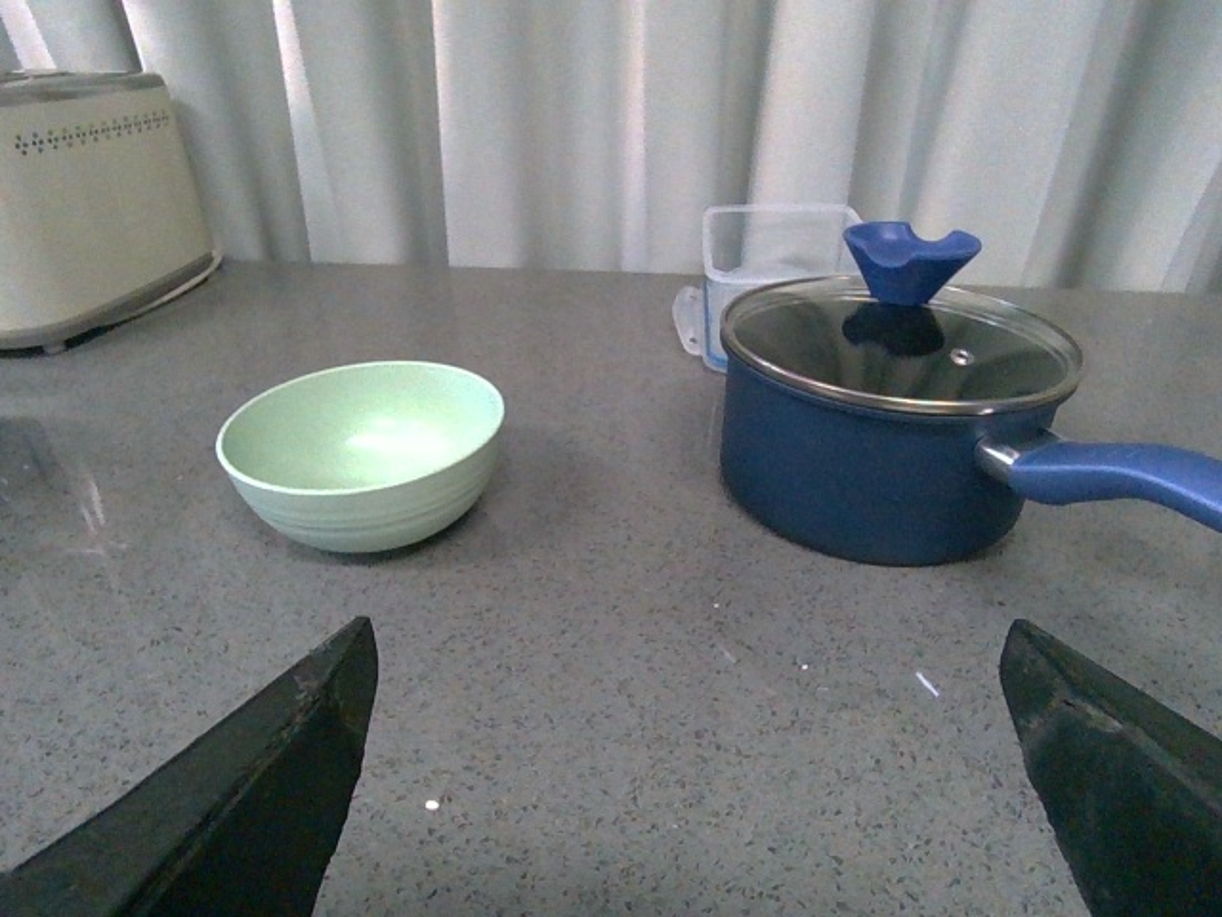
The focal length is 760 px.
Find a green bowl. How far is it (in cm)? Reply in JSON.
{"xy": [363, 457], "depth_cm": 42.9}
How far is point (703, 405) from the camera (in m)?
0.52
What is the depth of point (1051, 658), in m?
0.09
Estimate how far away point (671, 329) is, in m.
0.64
